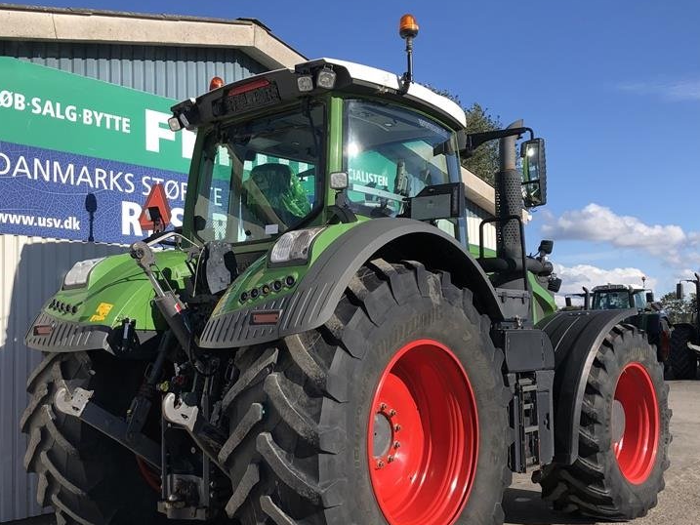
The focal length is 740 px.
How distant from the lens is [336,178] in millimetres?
3717

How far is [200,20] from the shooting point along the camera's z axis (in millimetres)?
7105

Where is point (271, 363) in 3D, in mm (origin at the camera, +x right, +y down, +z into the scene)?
(-312, 404, 2925)

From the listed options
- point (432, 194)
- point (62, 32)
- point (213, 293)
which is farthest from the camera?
point (62, 32)

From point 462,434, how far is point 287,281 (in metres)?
1.34

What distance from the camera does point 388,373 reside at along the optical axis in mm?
3440

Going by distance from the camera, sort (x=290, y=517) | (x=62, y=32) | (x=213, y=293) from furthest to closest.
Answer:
(x=62, y=32) > (x=213, y=293) > (x=290, y=517)

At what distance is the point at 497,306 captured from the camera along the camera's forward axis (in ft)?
13.3

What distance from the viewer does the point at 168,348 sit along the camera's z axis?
12.1 feet

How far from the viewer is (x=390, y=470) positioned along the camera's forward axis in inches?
143

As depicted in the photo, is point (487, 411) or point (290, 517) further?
point (487, 411)

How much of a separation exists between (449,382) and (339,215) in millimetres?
1002

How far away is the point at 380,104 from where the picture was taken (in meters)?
4.10

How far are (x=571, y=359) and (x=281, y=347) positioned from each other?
8.50ft

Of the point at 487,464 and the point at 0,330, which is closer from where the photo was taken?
the point at 487,464

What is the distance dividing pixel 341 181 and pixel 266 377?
122 cm

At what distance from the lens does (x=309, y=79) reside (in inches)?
147

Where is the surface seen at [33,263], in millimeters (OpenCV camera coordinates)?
(-2538, 11, 5808)

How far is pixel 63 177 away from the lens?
20.1 ft

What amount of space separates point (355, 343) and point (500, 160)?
239 cm

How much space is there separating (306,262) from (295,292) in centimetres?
18

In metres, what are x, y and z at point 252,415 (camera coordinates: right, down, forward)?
(-0.38, 0.60, 2.85)
